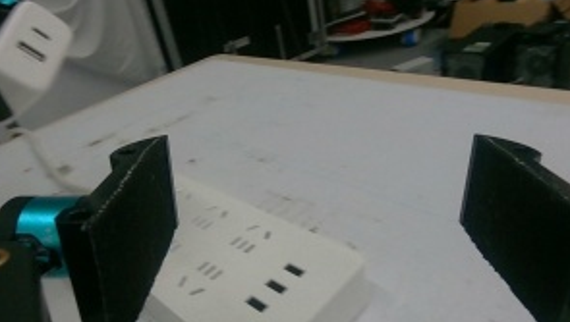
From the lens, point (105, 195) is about 0.076 m away.
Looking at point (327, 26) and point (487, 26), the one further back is point (327, 26).
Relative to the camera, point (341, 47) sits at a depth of 2.895 m.
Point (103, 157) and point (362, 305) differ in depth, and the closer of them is point (362, 305).
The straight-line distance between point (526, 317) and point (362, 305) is 0.080 m.
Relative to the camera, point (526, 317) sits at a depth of 0.202 m.
